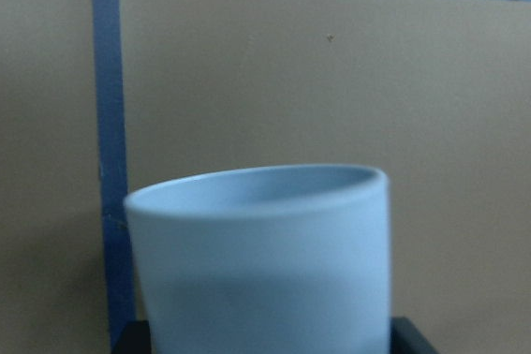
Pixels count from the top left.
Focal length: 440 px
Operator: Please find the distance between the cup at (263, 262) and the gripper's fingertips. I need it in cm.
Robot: 5.9
